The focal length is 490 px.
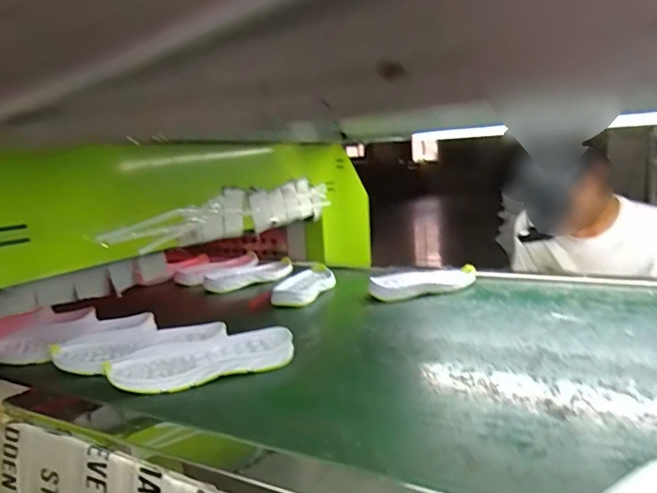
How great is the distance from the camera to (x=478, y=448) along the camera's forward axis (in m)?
0.401

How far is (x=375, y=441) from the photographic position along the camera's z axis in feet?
1.364

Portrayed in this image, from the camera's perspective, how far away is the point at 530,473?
36.5 centimetres

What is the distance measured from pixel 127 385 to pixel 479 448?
0.366 m

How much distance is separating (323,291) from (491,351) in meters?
0.377

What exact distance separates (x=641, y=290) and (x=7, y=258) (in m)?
0.895

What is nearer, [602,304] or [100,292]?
[100,292]

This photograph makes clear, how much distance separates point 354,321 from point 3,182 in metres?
0.497

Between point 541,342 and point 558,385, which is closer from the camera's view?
point 558,385

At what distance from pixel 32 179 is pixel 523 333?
0.609 m

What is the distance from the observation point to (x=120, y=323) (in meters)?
0.719

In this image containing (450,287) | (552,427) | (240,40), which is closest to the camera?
(240,40)

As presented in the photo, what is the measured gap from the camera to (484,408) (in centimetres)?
46.1

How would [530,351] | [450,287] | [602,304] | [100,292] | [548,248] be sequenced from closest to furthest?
[530,351]
[100,292]
[602,304]
[450,287]
[548,248]

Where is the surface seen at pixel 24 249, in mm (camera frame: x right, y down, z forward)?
(-331, 3, 537)

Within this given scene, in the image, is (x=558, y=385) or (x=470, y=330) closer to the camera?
(x=558, y=385)

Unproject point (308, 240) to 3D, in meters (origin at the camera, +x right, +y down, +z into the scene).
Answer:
(-0.047, -0.015, 1.173)

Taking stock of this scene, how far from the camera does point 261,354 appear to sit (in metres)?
0.575

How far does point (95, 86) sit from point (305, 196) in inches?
38.88

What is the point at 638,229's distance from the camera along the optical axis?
4.277 feet

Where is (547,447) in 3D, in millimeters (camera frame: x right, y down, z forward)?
(176, 161, 396)

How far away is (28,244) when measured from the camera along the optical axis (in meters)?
0.540

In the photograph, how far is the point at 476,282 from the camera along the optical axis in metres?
0.911
